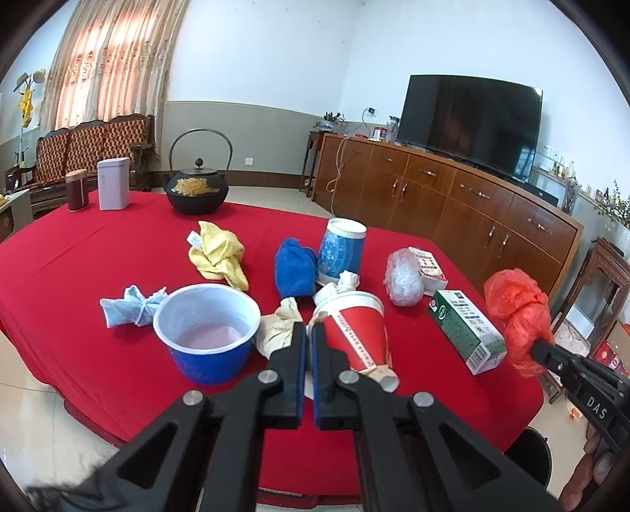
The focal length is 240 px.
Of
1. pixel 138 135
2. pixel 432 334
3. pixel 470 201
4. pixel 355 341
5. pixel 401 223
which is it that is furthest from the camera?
pixel 138 135

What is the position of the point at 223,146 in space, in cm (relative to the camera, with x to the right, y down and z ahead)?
(-92.9, -134.8, 227.6)

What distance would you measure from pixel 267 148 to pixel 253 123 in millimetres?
344

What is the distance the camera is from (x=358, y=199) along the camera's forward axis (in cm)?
186.1

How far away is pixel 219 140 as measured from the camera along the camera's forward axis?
2226 millimetres

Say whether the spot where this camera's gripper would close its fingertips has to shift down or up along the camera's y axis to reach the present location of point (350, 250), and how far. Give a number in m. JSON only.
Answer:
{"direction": "up", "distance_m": 0.059}

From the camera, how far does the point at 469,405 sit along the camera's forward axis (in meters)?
0.18

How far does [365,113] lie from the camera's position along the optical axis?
214.1 cm

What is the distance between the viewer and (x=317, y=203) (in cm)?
243.9

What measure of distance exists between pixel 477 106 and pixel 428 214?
0.91 meters

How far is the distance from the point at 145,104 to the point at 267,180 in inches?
68.64

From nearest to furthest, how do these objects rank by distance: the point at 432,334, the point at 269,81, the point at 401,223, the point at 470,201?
the point at 432,334
the point at 470,201
the point at 401,223
the point at 269,81

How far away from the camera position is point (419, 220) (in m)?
1.36

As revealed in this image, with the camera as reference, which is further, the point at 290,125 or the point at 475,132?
the point at 290,125

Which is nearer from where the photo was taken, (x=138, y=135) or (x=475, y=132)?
(x=475, y=132)

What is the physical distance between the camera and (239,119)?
217.3cm

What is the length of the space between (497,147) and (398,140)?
89.0 cm

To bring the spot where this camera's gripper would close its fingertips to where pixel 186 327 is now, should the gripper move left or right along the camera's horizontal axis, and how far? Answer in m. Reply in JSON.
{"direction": "left", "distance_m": 0.108}

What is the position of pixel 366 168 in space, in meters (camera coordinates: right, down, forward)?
(0.454, -0.790, 1.728)

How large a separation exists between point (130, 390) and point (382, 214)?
1.72 metres

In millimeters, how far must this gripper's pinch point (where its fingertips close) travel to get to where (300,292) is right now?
146

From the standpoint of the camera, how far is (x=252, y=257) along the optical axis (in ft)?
1.20

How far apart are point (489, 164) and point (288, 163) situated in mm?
2195

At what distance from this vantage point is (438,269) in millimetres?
371

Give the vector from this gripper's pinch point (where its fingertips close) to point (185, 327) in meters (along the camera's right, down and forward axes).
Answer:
(-0.109, 0.017, 0.060)

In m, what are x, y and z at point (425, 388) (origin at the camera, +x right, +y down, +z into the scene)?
(0.116, 0.119, 0.198)

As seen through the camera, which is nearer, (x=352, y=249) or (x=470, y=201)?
(x=352, y=249)
